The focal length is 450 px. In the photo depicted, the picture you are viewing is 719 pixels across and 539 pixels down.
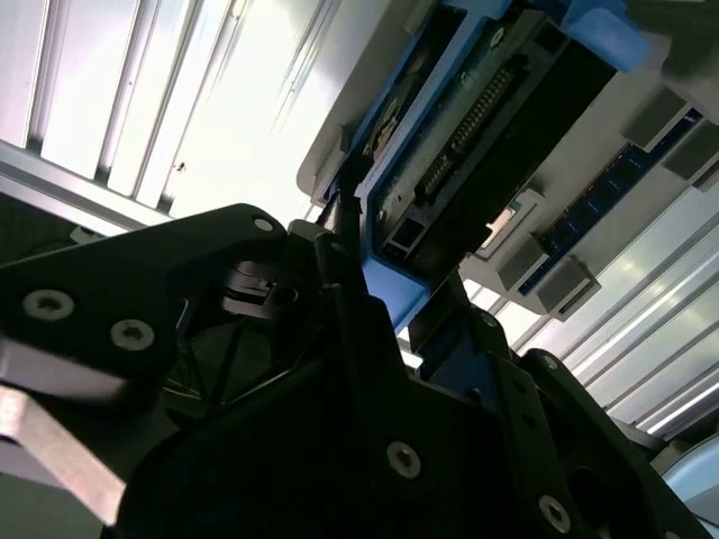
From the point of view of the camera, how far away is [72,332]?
0.063 m

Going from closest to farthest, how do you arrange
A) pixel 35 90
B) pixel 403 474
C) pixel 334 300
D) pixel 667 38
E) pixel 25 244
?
pixel 403 474 → pixel 334 300 → pixel 667 38 → pixel 35 90 → pixel 25 244

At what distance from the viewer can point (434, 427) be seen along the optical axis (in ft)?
0.265

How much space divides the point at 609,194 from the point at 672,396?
0.802ft

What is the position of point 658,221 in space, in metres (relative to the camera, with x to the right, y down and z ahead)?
(0.199, -0.029, 0.291)

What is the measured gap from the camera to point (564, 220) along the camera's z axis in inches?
10.87

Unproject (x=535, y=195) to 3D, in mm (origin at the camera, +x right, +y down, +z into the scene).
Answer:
(105, -41, 262)

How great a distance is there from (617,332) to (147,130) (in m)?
0.363

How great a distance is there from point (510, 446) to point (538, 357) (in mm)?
47

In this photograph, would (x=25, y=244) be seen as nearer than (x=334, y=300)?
No

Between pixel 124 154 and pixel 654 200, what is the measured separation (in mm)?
330

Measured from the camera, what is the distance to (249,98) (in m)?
0.250

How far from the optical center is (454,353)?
0.399 ft

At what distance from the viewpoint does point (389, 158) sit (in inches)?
5.80

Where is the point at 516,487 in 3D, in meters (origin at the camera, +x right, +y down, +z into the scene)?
(0.025, 0.036, 0.071)

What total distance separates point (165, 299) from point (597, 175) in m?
0.268

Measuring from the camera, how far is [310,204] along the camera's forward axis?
0.940ft

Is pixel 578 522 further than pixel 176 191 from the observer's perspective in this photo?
No

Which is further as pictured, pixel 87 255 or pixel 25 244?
pixel 25 244

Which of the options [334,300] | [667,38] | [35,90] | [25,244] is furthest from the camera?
[25,244]

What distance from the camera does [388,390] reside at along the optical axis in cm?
7.6

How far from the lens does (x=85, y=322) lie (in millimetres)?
66

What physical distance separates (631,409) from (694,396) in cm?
5.2
